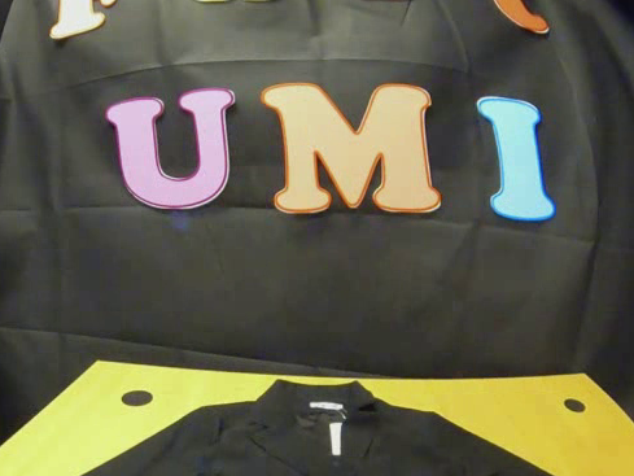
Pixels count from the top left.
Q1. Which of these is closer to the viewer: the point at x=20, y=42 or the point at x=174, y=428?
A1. point at x=174, y=428

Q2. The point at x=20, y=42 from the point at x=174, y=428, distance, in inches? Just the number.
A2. 46.6

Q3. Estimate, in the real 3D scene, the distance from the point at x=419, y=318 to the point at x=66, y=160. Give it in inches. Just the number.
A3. 35.5

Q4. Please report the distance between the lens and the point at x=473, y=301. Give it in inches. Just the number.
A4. 33.4

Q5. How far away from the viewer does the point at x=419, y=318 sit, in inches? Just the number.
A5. 33.8

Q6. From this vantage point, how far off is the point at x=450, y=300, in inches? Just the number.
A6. 33.6

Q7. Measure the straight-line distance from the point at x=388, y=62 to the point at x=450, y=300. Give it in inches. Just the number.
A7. 21.7

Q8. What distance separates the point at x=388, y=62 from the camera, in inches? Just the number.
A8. 31.3

